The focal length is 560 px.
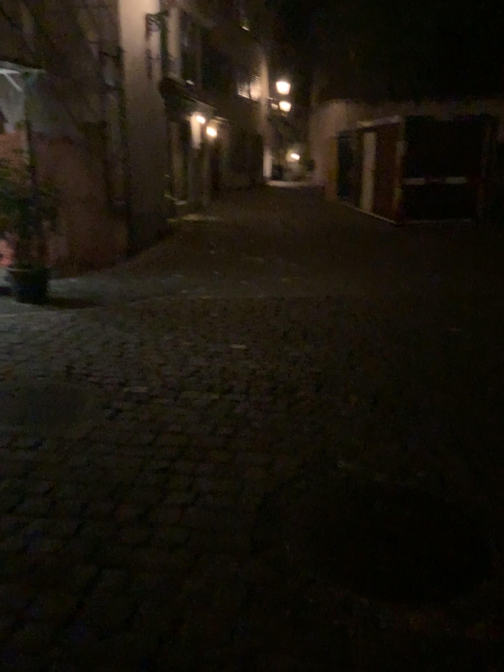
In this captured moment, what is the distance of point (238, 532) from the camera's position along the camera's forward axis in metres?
2.26

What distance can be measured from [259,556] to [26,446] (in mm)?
1528

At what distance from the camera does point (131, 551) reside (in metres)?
2.14

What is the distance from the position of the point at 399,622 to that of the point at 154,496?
1171 mm

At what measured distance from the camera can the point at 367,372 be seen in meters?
4.22

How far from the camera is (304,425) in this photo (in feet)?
10.7

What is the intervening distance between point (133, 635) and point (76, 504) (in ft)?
2.73

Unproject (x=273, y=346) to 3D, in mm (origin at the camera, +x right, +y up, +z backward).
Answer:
(194, -157, -4926)

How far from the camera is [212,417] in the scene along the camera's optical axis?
335 cm

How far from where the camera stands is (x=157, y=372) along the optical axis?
4.17m

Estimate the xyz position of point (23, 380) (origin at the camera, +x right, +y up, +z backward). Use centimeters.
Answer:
(-160, -37, -396)

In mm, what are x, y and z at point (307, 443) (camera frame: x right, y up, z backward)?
(304, -621, -3031)

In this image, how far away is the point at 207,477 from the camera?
8.76ft

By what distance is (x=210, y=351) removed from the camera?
4742 mm

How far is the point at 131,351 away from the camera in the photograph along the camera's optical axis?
4727 mm
